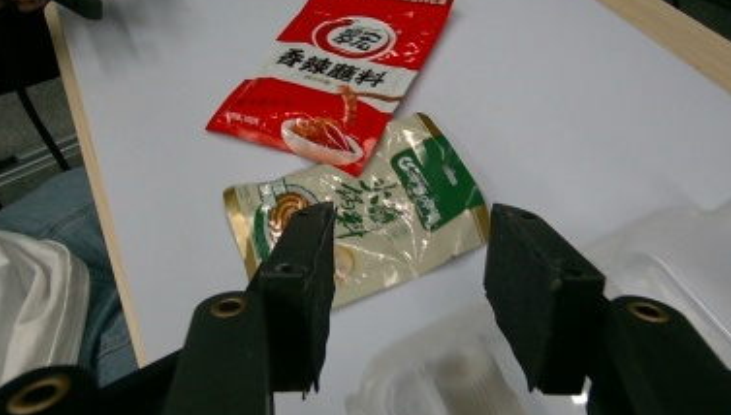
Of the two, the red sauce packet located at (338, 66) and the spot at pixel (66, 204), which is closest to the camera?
the red sauce packet located at (338, 66)
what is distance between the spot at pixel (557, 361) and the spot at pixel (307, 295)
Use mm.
45 millimetres
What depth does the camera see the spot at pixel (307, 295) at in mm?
72 millimetres
